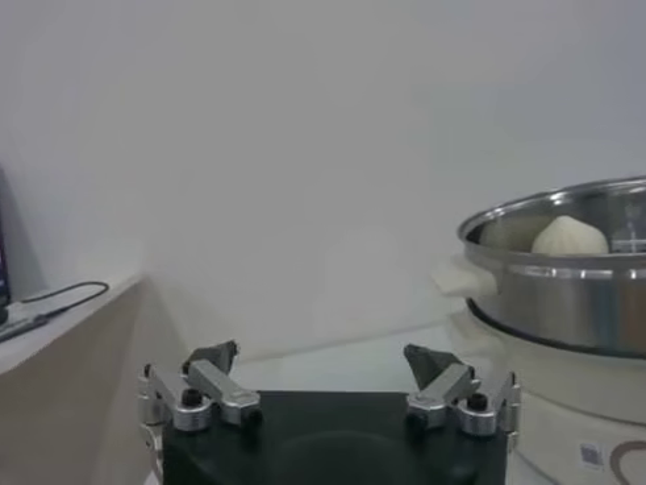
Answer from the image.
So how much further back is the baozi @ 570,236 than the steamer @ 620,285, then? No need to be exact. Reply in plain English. 7 in farther.
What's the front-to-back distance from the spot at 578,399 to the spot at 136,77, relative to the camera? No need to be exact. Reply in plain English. Just about 14 in.
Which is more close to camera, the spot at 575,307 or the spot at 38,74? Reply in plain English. The spot at 575,307 is nearer the lens.
